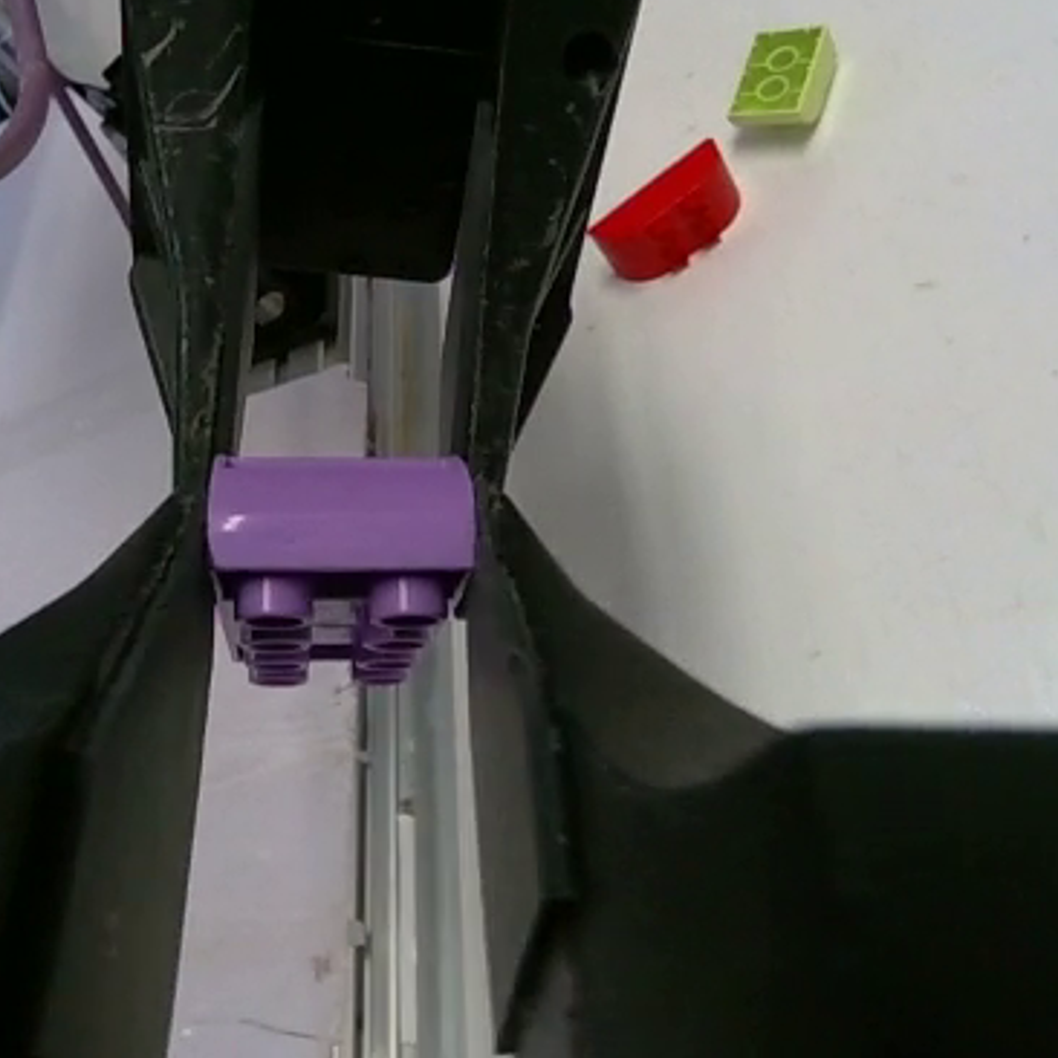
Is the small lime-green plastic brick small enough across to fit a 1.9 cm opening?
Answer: No.
